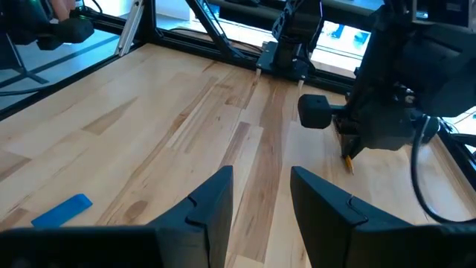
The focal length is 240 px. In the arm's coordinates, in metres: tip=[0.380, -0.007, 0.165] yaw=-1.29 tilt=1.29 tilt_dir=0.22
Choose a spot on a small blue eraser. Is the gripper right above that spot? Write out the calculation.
Small blue eraser: at (65, 211)
Going straight down, the gripper lands: below the picture
Gap right in the picture ≈ -0.167 m
Gap up in the picture ≈ 0.074 m
Picture right, in the arm's axes = (cos(yaw), sin(yaw)) = (cos(-1.29), sin(-1.29)) = (0.277, -0.961)
Picture up, in the arm's axes = (-sin(yaw), cos(yaw)) = (0.961, 0.277)
Move = gap right × picture right + gap up × picture up = -0.167 × (0.277, -0.961) + 0.074 × (0.961, 0.277) = (0.025, 0.181) m
Target = tip + move = (0.380, -0.007) + (0.025, 0.181) = (0.405, 0.174) m
Distance to move = √(0.025² + 0.181²) = 0.183 m
Lined up (within 0.02 m)? 0.183 ≥ 0.02, so no
